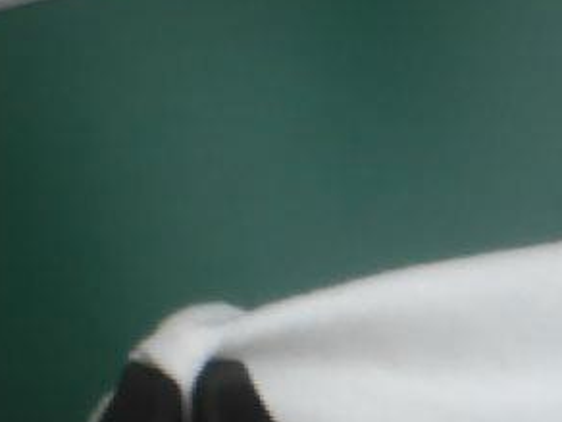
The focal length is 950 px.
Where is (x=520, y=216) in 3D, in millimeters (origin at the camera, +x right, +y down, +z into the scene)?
(113, 2, 469)

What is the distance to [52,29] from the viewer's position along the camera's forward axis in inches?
20.09

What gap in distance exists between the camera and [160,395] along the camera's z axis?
0.104 m

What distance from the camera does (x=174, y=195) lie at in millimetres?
471

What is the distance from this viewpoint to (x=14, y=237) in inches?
18.06

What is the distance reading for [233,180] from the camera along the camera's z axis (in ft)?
1.561

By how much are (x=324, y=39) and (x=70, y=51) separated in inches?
5.40

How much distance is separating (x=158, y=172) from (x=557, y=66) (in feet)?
0.695

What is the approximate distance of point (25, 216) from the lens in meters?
0.464

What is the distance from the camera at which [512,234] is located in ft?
1.526

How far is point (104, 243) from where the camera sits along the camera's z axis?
459mm

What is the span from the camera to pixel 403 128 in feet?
1.606

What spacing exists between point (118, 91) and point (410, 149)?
0.505 feet

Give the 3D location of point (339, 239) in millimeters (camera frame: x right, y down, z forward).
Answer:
(28, 14, 463)

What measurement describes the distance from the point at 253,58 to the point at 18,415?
21.8cm

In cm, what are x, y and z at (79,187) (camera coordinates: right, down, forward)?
(-10.1, -1.2, 47.1)

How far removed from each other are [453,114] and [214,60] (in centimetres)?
12.6

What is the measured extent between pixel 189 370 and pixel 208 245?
1.139 ft
